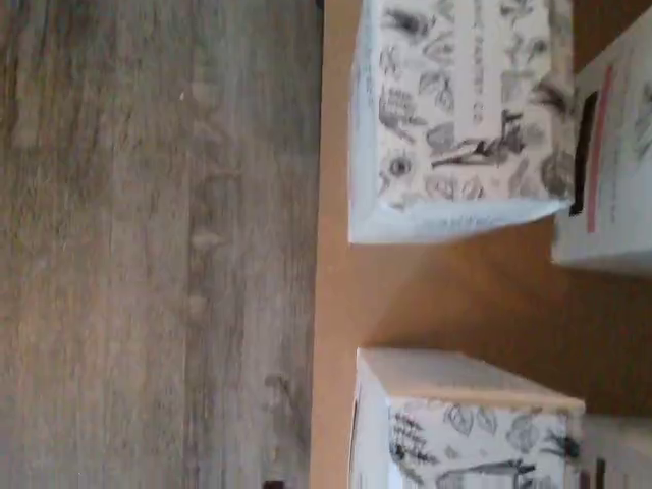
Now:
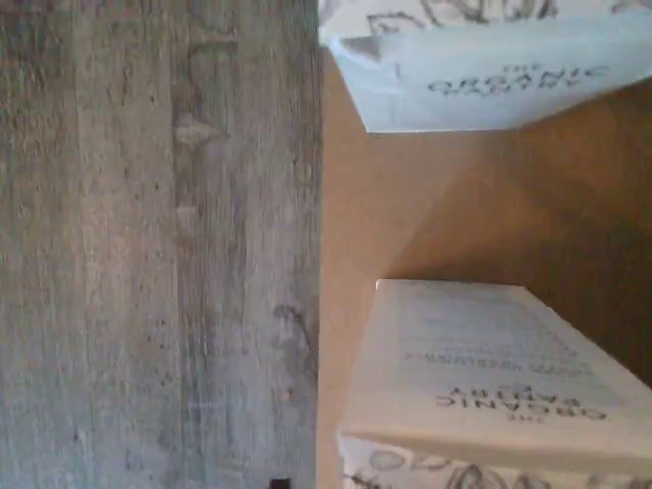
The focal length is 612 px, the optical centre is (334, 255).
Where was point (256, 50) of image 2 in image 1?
[256, 180]
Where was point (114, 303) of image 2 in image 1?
[131, 376]
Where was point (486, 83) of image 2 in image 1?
[451, 221]
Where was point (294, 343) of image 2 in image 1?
[281, 407]
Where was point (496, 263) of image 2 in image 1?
[440, 335]
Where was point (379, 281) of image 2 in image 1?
[359, 349]
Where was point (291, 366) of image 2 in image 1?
[277, 427]
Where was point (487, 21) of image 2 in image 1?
[454, 199]
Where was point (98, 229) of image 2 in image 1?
[121, 315]
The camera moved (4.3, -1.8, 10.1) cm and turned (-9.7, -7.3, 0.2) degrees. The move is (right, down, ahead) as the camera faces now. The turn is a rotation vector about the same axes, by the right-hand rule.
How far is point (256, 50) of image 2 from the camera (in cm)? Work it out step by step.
In image 1: (256, 180)
Lens distortion: small
With the camera's turn undone = (256, 180) rotated by (9.7, 7.3, -0.2) degrees = (333, 73)
Disparity in x = 333 - 256 = 77 px
Pixels from centre = 333 - 334 = -1 px
Depth = (focal length × move right - pixels from centre × move ahead) / disparity = (612 × 4.3 - (-1) × 10.1) / 77 = (2631.6 - (-10.1)) / 77 = 2641.7 / 77 = 34.3 cm
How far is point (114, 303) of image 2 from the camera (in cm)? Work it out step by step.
In image 1: (131, 376)
Lens distortion: small
With the camera's turn undone = (131, 376) rotated by (9.7, 7.3, -0.2) degrees = (218, 269)
Disparity in x = 218 - 114 = 104 px
Pixels from centre = 218 - 334 = -116 px
Depth = (focal length × move right - pixels from centre × move ahead) / disparity = (612 × 4.3 - (-116) × 10.1) / 104 = (2631.6 - (-1171.6)) / 104 = 3803.2 / 104 = 36.6 cm
